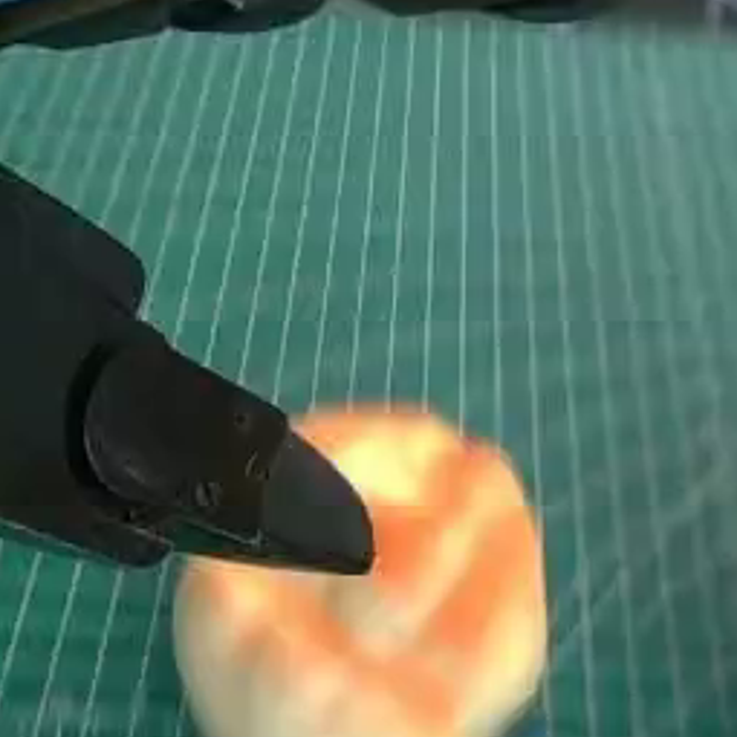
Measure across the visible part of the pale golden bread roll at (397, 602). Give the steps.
Real size ≈ 6.9 cm
Opposite edges: (175, 621), (541, 590)
Apparent size = √((541 - 175)² + (621 - 590)²) = 367 px
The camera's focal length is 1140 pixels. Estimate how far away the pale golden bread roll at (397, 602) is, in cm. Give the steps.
Depth = focal length · real size / apparent size = 1140 · 6.9 / 367 = 21.4 cm
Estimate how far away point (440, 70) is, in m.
0.390
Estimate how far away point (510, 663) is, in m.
0.210
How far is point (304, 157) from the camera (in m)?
0.356
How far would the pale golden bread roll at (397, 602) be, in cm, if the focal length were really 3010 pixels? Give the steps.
Depth = focal length · real size / apparent size = 3010 · 6.9 / 367 = 56.6 cm
